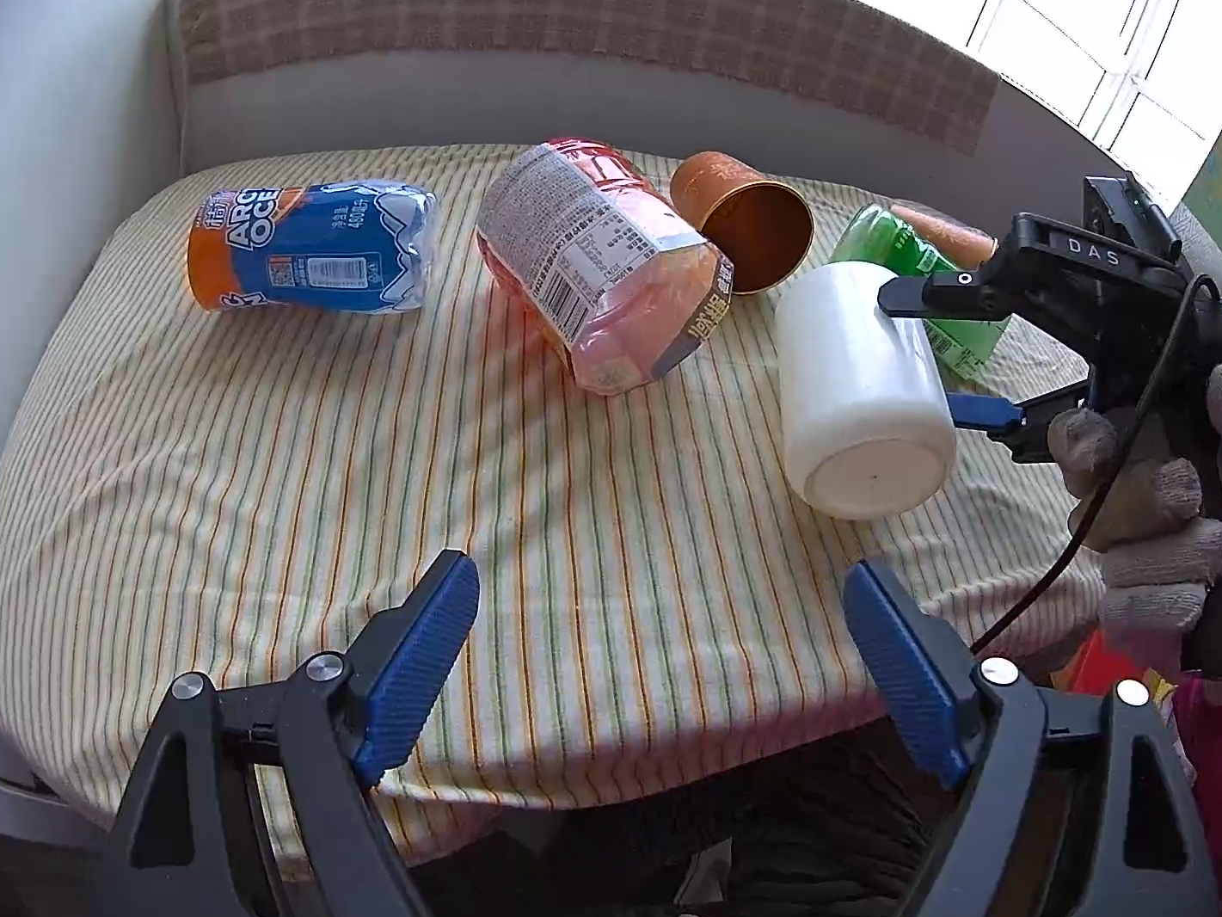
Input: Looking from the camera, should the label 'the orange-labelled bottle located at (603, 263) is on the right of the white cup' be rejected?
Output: yes
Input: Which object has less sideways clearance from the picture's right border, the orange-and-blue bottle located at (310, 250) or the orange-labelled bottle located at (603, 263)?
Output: the orange-labelled bottle
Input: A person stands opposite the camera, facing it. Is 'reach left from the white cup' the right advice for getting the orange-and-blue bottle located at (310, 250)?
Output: no
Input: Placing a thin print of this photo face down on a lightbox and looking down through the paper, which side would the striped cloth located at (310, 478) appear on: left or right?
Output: right
